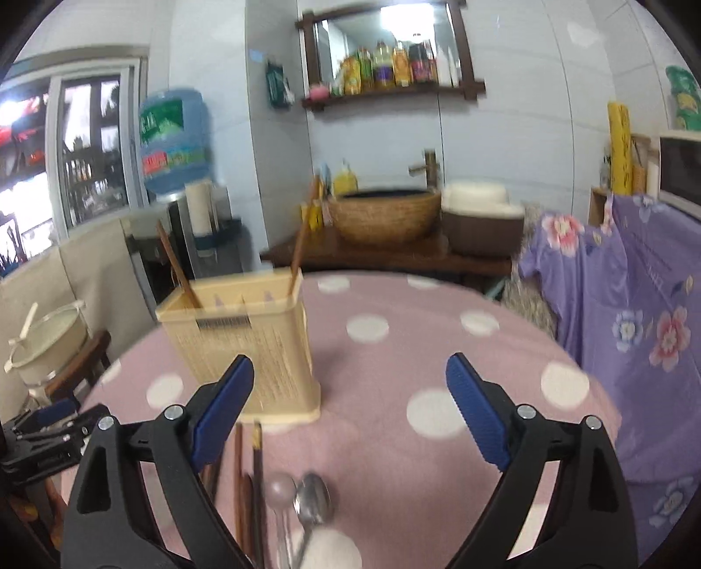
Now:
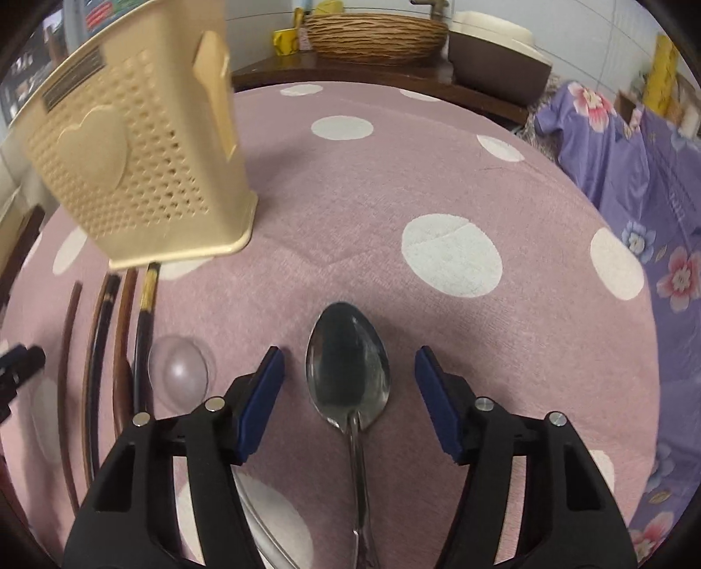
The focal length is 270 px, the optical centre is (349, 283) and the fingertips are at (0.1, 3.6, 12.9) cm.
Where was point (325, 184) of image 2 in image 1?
[360, 376]
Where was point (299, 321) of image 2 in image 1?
[354, 460]
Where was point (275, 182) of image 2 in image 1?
[329, 375]
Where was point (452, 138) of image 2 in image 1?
[443, 325]
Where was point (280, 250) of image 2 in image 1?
[340, 420]
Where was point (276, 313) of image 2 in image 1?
[341, 455]
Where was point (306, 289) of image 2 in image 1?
[356, 442]
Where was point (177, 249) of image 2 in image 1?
[272, 413]
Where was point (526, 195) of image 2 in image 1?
[493, 359]
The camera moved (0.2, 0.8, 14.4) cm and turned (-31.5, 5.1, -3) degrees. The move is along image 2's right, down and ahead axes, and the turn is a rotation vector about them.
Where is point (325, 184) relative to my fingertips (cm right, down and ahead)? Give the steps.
Same point in image 1: (360, 376)
Lens distortion: too large to triangulate
Depth ≈ 19.7 cm
Right of the camera ≈ -1.8 cm
Down from the camera ≈ -7.6 cm
From the fingertips = (right, down, depth) - fingertips = (-1.8, -7.6, 19.7) - (0.1, 3.6, 12.9) = (-1.9, -11.2, 6.8) cm
Between the fingers? no
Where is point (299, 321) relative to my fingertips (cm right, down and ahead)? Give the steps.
Same point in image 1: (354, 460)
Lens distortion: too large to triangulate
Depth ≈ 13.5 cm
Right of the camera = (x - centre x) × depth / focal length = (299 - 349) × 13.5 / 270 = -2.5 cm
Down from the camera = (y - centre y) × depth / focal length = (321 - 283) × 13.5 / 270 = 1.9 cm
From the fingertips = (right, down, depth) - fingertips = (-2.5, 1.9, 13.5) - (0.1, 3.6, 12.9) = (-2.6, -1.7, 0.6) cm
Between the fingers? maybe
